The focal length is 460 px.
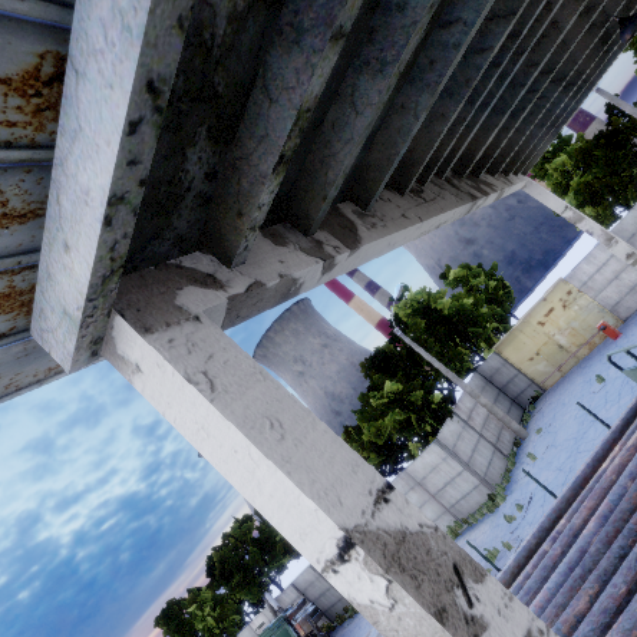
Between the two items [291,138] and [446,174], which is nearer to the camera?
[291,138]

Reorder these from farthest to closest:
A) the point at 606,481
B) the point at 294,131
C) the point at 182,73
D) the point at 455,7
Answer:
the point at 606,481, the point at 455,7, the point at 294,131, the point at 182,73

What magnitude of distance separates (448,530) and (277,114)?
24409 millimetres

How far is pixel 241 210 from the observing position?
2.60 m

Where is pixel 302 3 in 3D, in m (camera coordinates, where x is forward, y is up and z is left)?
(2.08, 1.41, 0.07)

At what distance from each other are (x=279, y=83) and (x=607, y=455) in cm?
744

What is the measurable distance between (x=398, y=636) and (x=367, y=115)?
2911mm

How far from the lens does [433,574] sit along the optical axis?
1.83m

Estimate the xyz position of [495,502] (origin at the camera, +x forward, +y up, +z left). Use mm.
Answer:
(20273, -8218, -7901)

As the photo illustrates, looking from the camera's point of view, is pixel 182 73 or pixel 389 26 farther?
pixel 389 26

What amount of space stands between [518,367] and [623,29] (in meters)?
22.1

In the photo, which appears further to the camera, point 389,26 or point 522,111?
point 522,111

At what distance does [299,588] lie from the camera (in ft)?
101

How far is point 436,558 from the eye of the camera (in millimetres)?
1898

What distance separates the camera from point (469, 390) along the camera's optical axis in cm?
2488

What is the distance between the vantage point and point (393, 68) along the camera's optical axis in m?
2.91

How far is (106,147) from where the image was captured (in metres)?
1.49

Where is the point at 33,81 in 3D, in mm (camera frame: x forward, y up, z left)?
(1421, 726, 871)

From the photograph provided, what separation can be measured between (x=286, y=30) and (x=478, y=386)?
28070 mm

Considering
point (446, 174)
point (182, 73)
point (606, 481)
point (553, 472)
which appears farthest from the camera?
point (553, 472)

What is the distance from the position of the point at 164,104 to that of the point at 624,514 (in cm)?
653

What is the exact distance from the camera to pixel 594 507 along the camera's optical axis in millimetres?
6174

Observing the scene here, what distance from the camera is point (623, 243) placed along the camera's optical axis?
39.3 feet
